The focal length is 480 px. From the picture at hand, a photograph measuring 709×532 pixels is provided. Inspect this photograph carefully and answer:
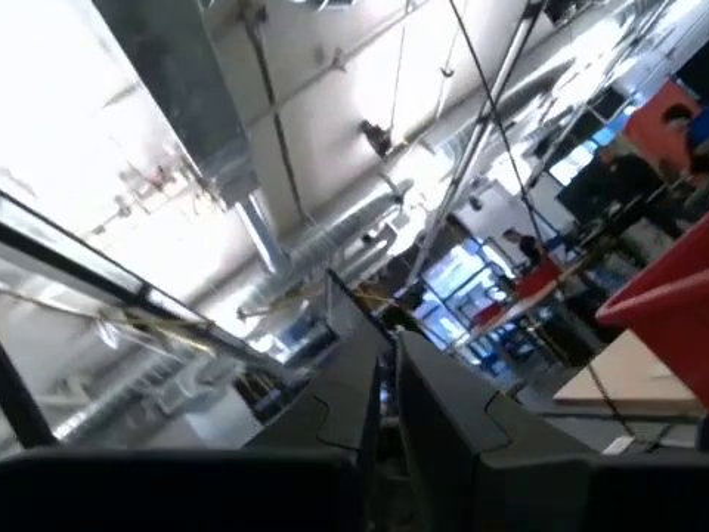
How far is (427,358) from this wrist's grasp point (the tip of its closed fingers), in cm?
1.9

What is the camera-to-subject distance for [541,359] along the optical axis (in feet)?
16.033

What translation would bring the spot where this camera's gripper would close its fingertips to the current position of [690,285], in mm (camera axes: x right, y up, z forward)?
(305, 0, 341)

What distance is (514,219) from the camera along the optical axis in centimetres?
554.2

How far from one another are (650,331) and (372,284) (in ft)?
16.860

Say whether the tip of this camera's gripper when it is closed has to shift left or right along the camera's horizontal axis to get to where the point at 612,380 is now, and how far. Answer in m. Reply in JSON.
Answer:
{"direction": "right", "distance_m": 0.550}

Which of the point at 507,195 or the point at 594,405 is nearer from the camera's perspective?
the point at 594,405

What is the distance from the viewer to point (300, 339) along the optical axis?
519.8 cm

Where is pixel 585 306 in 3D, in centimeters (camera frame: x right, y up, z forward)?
(222.5, -39.3, 466.7)

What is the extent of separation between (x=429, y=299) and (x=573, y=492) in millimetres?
5547

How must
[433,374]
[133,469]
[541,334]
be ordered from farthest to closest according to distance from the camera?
1. [541,334]
2. [433,374]
3. [133,469]

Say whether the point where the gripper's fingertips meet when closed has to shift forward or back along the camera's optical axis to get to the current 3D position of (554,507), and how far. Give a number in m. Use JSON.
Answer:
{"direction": "back", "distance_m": 0.063}

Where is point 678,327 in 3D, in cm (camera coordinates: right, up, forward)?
(33.7, -6.4, 50.4)

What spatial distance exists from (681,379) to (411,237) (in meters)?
5.161

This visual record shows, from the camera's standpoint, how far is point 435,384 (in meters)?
0.082

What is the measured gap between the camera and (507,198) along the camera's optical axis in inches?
220.09

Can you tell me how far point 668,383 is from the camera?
0.843 metres

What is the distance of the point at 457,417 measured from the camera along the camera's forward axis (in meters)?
0.072

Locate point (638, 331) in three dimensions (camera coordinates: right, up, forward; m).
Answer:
(0.333, -0.077, 0.567)

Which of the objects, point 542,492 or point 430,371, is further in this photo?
point 430,371

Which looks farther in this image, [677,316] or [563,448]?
[677,316]

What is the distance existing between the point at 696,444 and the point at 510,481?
77.2cm

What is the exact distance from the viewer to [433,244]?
5668mm

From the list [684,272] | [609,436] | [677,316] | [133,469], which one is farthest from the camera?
[609,436]

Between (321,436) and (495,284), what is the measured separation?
18.259 feet

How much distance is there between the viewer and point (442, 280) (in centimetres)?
553.8

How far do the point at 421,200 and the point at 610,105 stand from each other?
2241 mm
